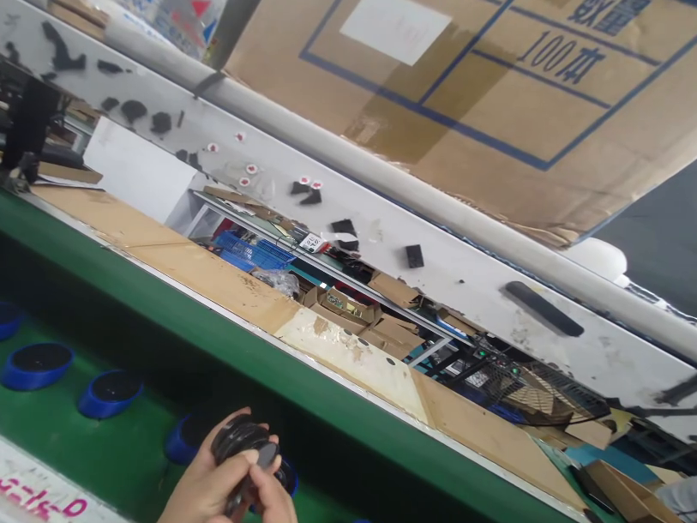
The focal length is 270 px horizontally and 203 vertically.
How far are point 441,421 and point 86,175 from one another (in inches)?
62.92

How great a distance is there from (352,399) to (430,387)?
0.46m

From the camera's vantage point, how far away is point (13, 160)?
55.6 centimetres

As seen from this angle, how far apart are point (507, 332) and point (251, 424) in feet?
0.97

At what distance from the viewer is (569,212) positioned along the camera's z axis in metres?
0.14

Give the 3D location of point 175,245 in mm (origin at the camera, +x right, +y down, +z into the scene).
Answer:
(-566, -70, 806)

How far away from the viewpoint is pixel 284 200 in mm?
141

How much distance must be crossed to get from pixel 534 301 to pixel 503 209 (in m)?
0.06

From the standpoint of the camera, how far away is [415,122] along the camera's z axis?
0.14m

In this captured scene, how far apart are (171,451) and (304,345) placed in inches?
16.14

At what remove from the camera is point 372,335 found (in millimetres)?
2058

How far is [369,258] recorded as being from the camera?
5.72 inches

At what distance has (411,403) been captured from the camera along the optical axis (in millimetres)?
729

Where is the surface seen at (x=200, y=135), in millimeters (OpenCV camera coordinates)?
(-79, -89, 135)

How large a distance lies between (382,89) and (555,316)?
0.17m

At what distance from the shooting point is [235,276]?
0.85 m

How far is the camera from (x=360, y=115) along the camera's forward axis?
14.2 cm

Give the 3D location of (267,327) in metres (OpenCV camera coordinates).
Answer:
(-0.213, 0.231, 0.669)
